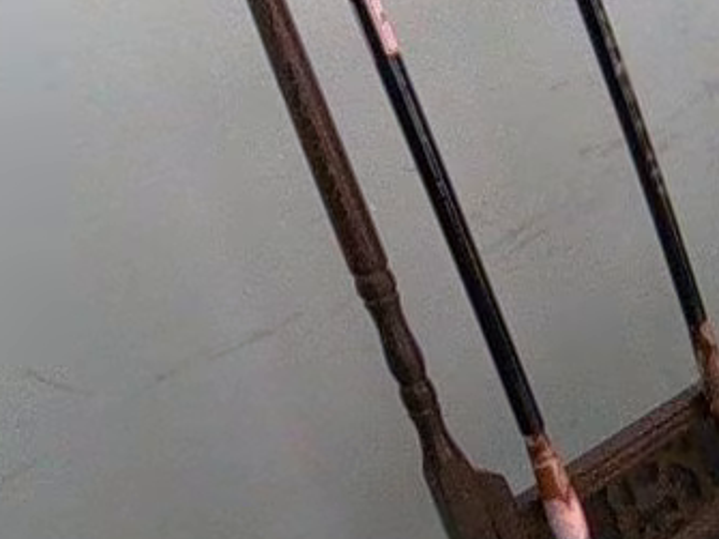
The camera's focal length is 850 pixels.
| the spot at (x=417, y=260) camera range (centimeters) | 43.1 |
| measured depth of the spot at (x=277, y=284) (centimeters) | 40.7 |
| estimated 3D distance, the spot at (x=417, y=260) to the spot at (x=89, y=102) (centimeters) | 17.3 |
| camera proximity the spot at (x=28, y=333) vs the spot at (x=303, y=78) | spot at (x=303, y=78) |
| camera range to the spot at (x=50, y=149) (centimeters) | 36.7 |
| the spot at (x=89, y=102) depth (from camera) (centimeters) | 37.2 |
